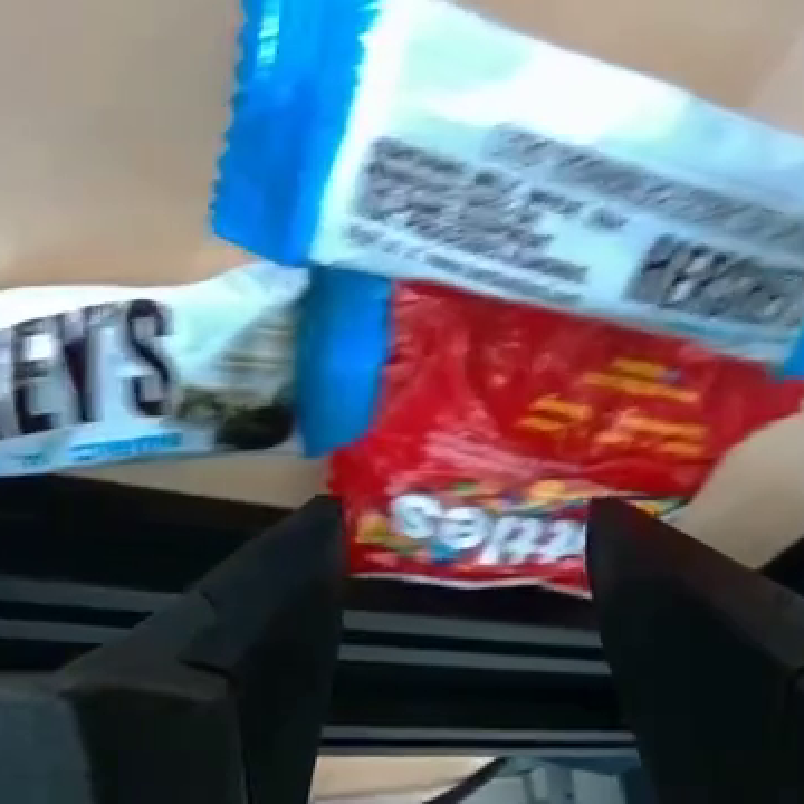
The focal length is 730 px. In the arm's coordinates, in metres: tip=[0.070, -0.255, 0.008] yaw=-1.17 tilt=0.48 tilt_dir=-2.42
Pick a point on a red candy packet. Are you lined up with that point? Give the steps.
Red candy packet: pixel (550, 456)
Going straight down, the gripper lands at: (466, 500)
Offset right in the image: about 0.012 m
Offset up in the image: about 0.009 m
Image right, in the arm's axes = (cos(yaw), sin(yaw)) = (cos(-1.17), sin(-1.17)) = (0.390, -0.921)
Image up, in the arm's axes = (-sin(yaw), cos(yaw)) = (0.921, 0.390)
Move = offset right * image right + offset up * image up = 0.012 * (0.390, -0.921) + 0.009 * (0.921, 0.390) = (0.013, -0.008) m
Goal = tip + move = (0.070, -0.255) + (0.013, -0.008) = (0.083, -0.263) m
Distance to move = sqrt(0.013^2 + (-0.008)^2) = 0.015 m
Lined up (within 0.02 m)? 0.015 < 0.02, so yes
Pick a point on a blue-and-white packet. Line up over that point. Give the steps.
Blue-and-white packet: pixel (584, 204)
Going straight down, the gripper lands at: (466, 500)
Offset right in the image: about 0.011 m
Offset up in the image: about 0.051 m
Image right, in the arm's axes = (cos(yaw), sin(yaw)) = (cos(-1.17), sin(-1.17)) = (0.390, -0.921)
Image up, in the arm's axes = (-sin(yaw), cos(yaw)) = (0.921, 0.390)
Move = offset right * image right + offset up * image up = 0.011 * (0.390, -0.921) + 0.051 * (0.921, 0.390) = (0.051, 0.010) m
Goal = tip + move = (0.070, -0.255) + (0.051, 0.010) = (0.121, -0.245) m
Distance to move = sqrt(0.051^2 + 0.010^2) = 0.052 m
Already lined up (within 0.02 m)? 0.052 >= 0.02, so no
